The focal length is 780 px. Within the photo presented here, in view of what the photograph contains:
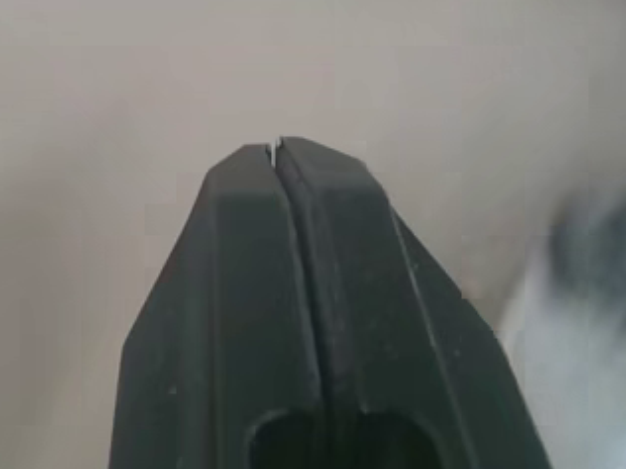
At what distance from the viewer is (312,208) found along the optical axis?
73 millimetres

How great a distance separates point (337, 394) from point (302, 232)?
1.7 centimetres

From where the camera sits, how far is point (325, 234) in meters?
0.070

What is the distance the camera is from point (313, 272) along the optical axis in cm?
6.8

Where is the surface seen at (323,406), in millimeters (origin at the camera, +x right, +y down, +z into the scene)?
(1, 12, 60)

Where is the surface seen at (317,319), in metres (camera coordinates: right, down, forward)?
(0.000, 0.007, 0.064)

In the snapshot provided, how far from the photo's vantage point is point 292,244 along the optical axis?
0.070 m

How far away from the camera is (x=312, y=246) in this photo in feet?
0.229

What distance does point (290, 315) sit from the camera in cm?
6.4

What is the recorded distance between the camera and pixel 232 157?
3.37 inches

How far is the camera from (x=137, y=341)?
0.221 ft

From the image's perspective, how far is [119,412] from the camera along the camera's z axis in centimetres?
6.3

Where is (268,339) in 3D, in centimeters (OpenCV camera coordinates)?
(-0.4, 0.8, 6.2)
